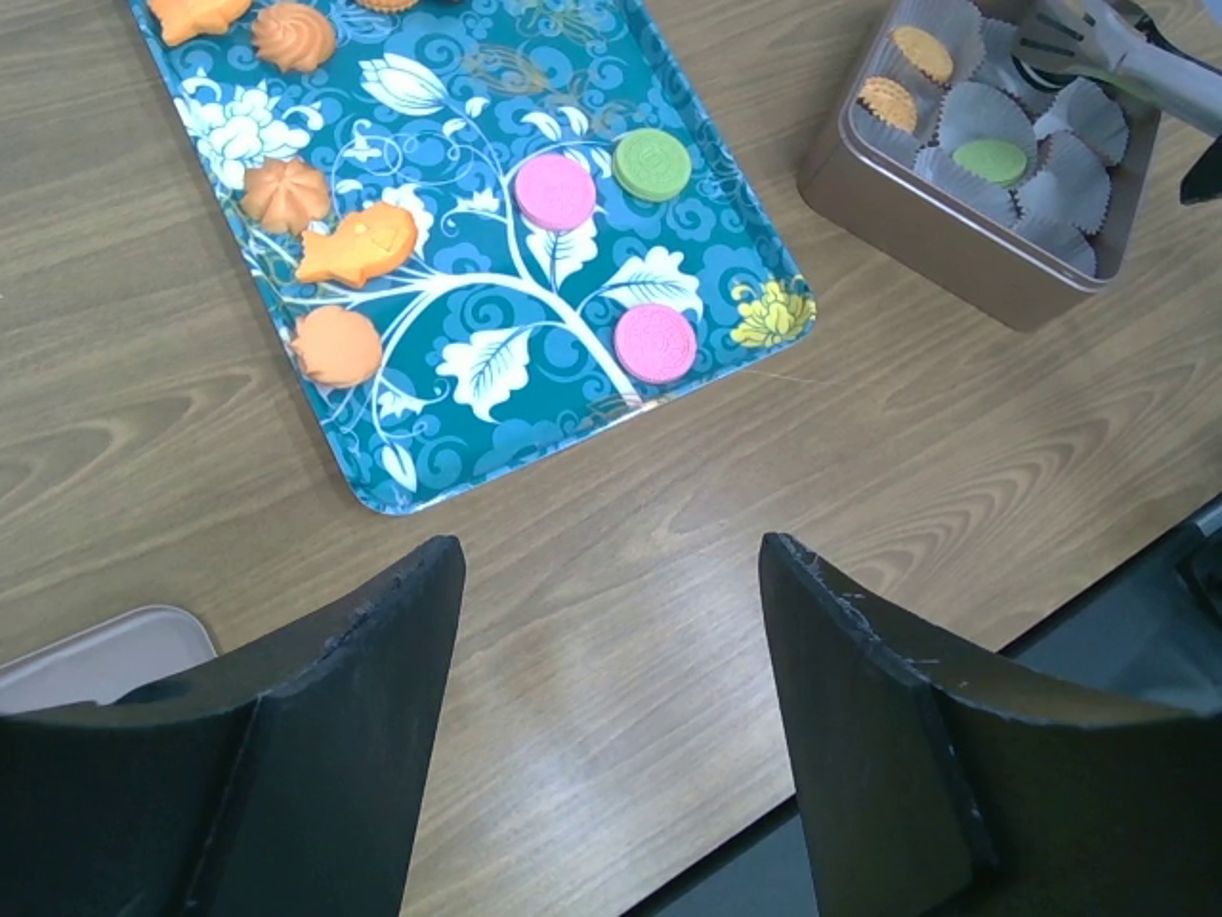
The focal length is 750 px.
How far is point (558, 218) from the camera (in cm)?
40.0
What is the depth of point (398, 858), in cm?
10.7
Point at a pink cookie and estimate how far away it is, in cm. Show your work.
Location: (554, 190)
Endpoints: (516, 193), (594, 193)
Span in the image = 594 - 516 = 78 px
Actual span: about 4.3 cm
Distance = focal length * actual span / span in the image = 750 * 4.3 / 78 = 41.3 cm
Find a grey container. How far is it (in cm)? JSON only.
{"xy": [850, 182], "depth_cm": 41.9}
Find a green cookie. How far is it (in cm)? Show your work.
Location: (995, 161)
Endpoints: (958, 148), (1023, 170)
Span in the image = sqrt((1023 - 958)^2 + (170 - 148)^2) = 69 px
Actual span: about 4.3 cm
Distance = focal length * actual span / span in the image = 750 * 4.3 / 69 = 46.7 cm
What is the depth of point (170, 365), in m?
0.341
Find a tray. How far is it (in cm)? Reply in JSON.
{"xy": [503, 373], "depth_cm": 37.3}
